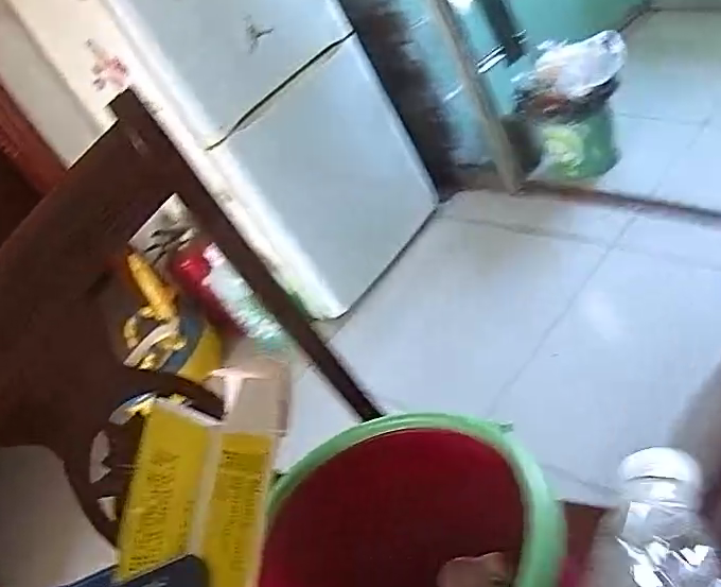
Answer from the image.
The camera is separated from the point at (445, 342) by 152.5 centimetres.
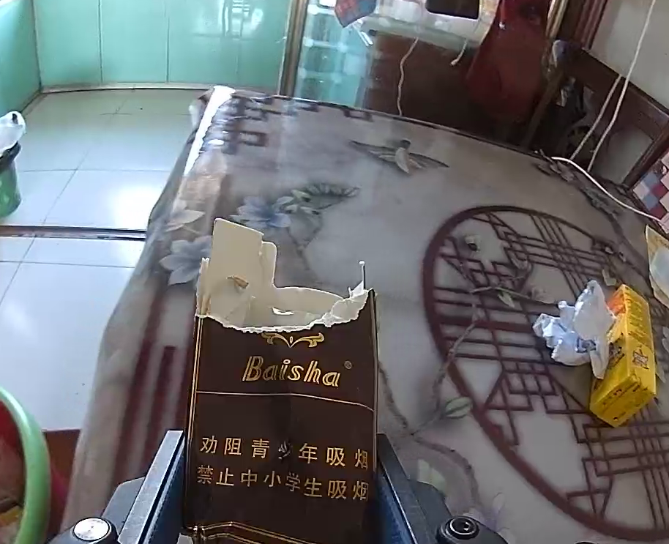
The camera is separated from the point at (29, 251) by 128.5 centimetres.
